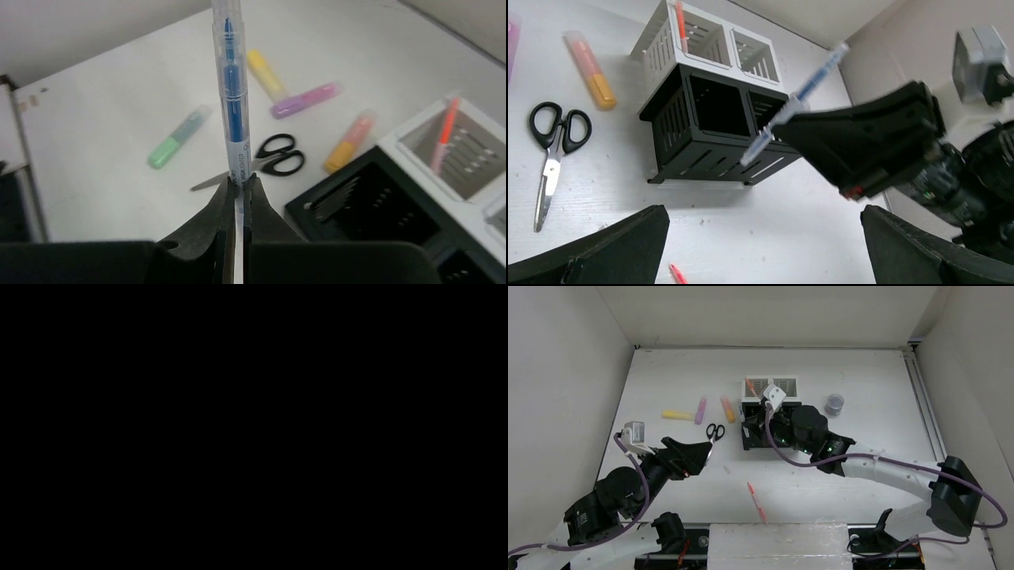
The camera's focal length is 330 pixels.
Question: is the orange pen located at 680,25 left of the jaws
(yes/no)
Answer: yes

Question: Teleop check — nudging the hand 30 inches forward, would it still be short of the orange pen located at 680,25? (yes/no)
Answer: no

